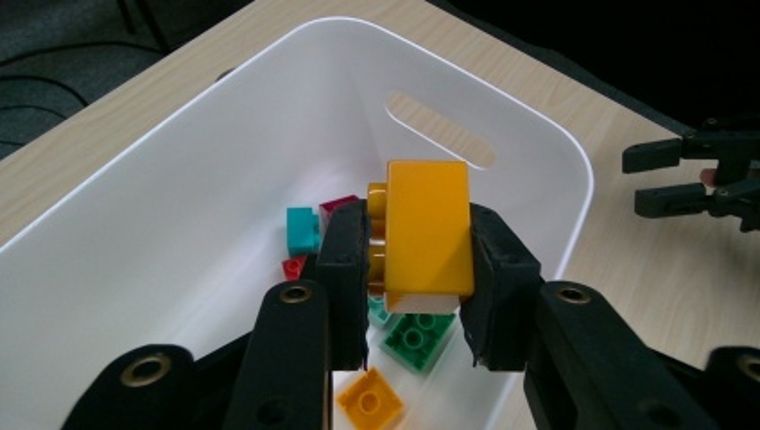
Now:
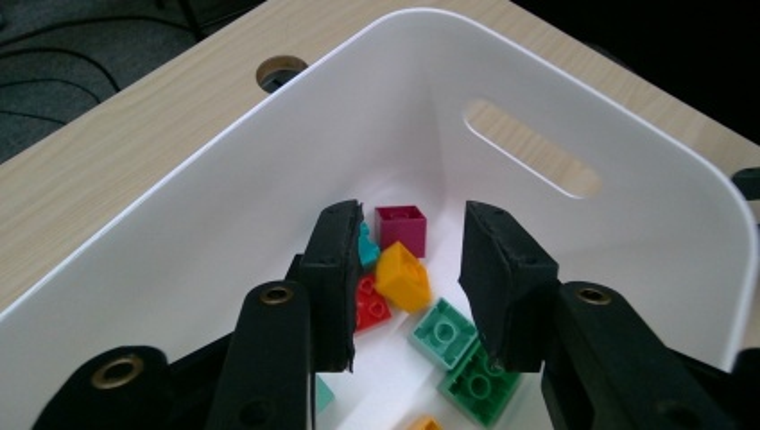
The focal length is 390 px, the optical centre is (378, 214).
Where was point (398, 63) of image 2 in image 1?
[323, 64]
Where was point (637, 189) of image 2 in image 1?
[520, 155]
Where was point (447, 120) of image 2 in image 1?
[373, 112]
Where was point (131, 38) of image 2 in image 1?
[104, 63]
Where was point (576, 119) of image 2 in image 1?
[465, 101]
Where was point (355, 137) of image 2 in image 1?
[295, 129]
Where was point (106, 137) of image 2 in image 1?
[78, 145]
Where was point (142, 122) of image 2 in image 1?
[111, 131]
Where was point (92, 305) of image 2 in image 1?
[64, 261]
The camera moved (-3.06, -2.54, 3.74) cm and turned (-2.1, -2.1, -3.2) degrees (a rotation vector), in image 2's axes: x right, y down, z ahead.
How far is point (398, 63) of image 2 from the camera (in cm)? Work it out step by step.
Same point in image 1: (323, 64)
Lens distortion: small
Without the rotation = (323, 64) rotated by (2.1, 2.1, 3.2) degrees = (346, 46)
Shift in x = 346 − 398 = -52 px
Pixels from centre = 346 − 378 = -32 px
Depth = (focal length × move right − pixels from centre × move ahead) ÷ shift = (390 × (-3.06) − (-32) × 3.74) ÷ (-52) = (-1193.4 − (-119.68)) ÷ (-52) = -1073.72 ÷ (-52) = 20.6 cm
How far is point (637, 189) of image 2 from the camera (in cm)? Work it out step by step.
Same point in image 1: (520, 155)
Lens distortion: small
Without the rotation = (520, 155) rotated by (2.1, 2.1, 3.2) degrees = (541, 148)
Shift in x = 541 − 637 = -96 px
Pixels from centre = 541 − 378 = 163 px
Depth = (focal length × move right − pixels from centre × move ahead) ÷ shift = (390 × (-3.06) − 163 × 3.74) ÷ (-96) = (-1193.4 − 609.62) ÷ (-96) = -1803.02 ÷ (-96) = 18.8 cm
